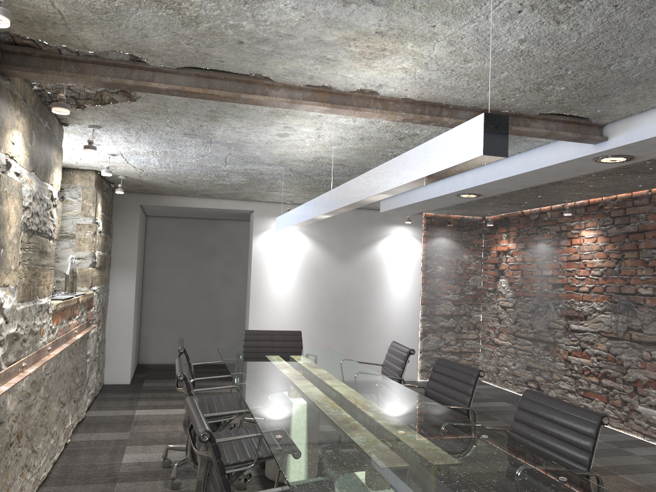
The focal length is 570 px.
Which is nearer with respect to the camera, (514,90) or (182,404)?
(514,90)

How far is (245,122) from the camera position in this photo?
3.24 meters

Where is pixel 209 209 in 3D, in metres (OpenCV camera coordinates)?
(-1.41, -0.44, 6.74)

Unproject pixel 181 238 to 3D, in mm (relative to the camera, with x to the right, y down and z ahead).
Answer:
(-2025, -102, 7860)

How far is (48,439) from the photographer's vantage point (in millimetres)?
3421

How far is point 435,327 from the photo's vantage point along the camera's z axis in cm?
682

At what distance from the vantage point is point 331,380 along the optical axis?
3190mm

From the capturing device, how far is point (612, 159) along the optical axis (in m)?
3.17

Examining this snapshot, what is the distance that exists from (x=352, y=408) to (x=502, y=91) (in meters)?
1.57

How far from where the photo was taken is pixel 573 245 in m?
4.52

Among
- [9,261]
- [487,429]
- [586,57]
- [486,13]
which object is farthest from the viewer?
[9,261]

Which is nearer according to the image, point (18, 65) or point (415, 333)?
point (18, 65)

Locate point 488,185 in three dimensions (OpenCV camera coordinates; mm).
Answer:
(1193, -450, 4222)

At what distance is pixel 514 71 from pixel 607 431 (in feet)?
9.77

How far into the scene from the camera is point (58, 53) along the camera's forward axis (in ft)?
7.56

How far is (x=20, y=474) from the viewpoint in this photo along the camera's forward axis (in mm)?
2814

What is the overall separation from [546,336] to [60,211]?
12.6ft

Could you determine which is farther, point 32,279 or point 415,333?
point 415,333

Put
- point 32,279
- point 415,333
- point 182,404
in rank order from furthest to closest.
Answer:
point 415,333 → point 182,404 → point 32,279

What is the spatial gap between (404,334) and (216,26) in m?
5.71

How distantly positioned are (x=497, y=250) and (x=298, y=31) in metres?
4.08

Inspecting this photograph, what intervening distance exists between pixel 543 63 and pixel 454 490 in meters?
1.59

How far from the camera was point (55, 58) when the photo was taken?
2323 mm
